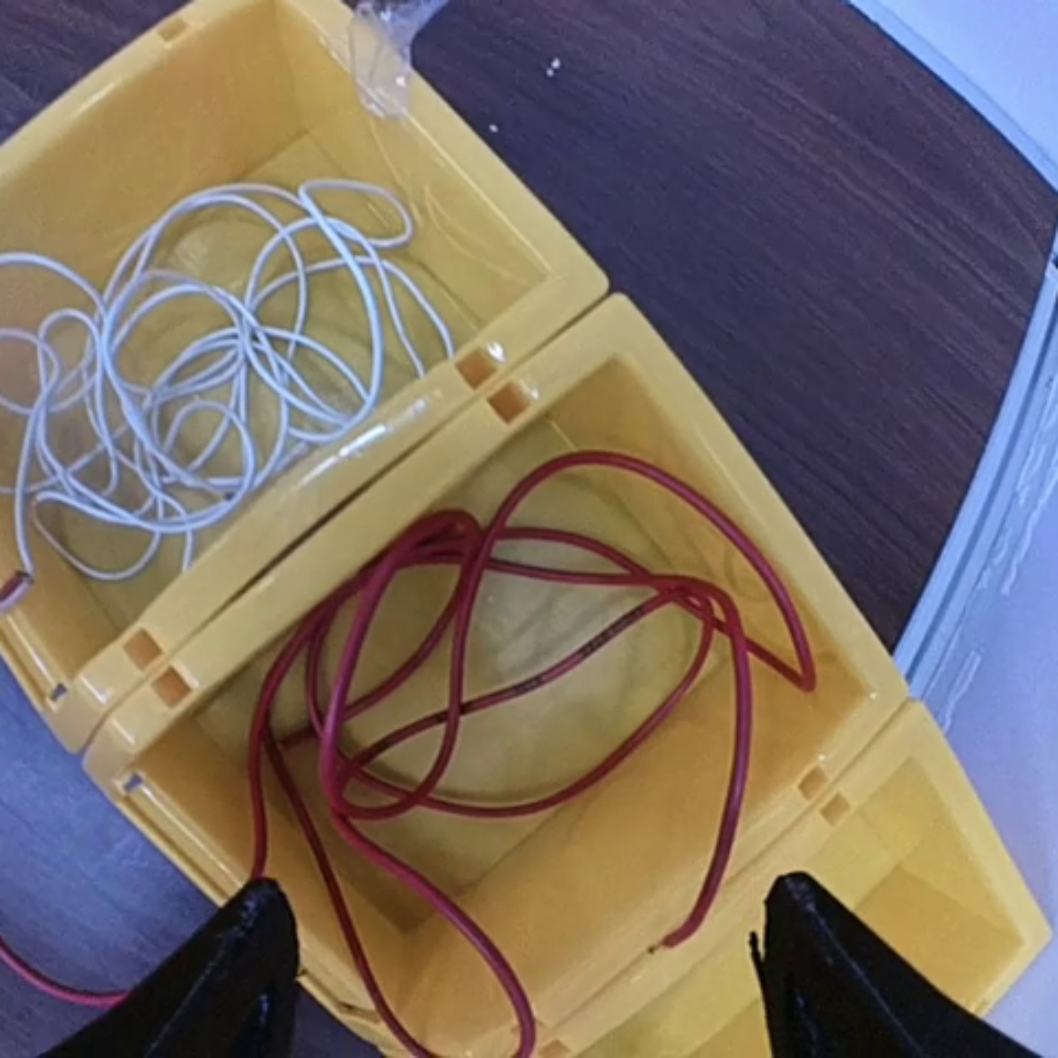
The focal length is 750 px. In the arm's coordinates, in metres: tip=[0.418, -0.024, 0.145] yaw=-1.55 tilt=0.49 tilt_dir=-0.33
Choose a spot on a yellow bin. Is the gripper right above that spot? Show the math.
Yellow bin: pixel (234, 89)
Going straight down, the gripper lands at: (453, 729)
Gap right in the image ≈ -0.061 m
Gap up in the image ≈ 0.175 m
Image right, in the arm's axes = (cos(yaw), sin(yaw)) = (cos(-1.55), sin(-1.55)) = (0.021, -1.000)
Image up, in the arm's axes = (-sin(yaw), cos(yaw)) = (1.000, 0.021)
Move = gap right * image right + gap up * image up = -0.061 * (0.021, -1.000) + 0.175 * (1.000, 0.021) = (0.174, 0.065) m
New position = tip + move = (0.418, -0.024) + (0.174, 0.065) = (0.592, 0.041) m
Length of the move = sqrt(0.174^2 + 0.065^2) = 0.186 m
Lined up (within 0.02 m)? 0.186 >= 0.02, so no
